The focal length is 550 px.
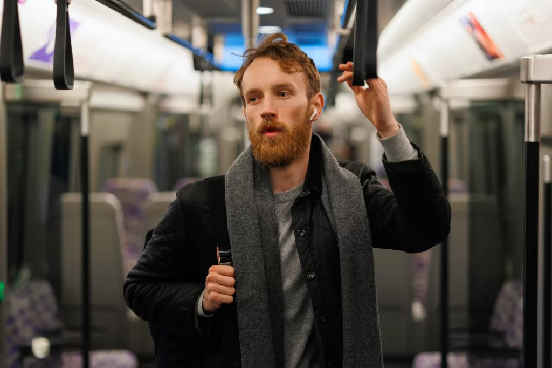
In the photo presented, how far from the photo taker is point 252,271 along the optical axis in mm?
1526

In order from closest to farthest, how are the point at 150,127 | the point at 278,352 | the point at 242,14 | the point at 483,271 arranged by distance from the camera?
the point at 278,352 < the point at 242,14 < the point at 483,271 < the point at 150,127

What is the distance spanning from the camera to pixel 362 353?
60.6 inches

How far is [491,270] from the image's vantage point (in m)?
4.11

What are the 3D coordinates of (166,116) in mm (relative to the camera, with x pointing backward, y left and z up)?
(-8008, 1601, 993)

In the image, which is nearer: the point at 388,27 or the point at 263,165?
the point at 263,165

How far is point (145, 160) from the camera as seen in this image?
775 centimetres

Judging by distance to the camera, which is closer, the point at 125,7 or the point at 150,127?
the point at 125,7

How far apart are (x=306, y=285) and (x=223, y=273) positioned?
24 cm

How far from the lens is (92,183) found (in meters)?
6.44

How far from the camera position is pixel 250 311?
1514 millimetres

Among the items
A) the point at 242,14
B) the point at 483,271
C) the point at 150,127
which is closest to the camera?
the point at 242,14

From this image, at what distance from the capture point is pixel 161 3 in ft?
8.48

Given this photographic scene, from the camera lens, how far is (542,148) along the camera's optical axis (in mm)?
2402

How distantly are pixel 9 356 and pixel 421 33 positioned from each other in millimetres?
3679

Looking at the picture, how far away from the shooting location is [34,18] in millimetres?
3162

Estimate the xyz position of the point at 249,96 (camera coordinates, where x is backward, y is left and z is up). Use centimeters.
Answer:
(-159, 8, 25)

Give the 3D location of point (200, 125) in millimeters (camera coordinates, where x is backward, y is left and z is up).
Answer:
(-8539, 1185, 907)

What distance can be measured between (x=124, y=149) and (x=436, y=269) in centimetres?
487

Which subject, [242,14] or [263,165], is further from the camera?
[242,14]

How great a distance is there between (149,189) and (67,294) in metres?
3.19

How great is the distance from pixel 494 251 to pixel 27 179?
3496 millimetres

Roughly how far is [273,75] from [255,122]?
0.47 ft
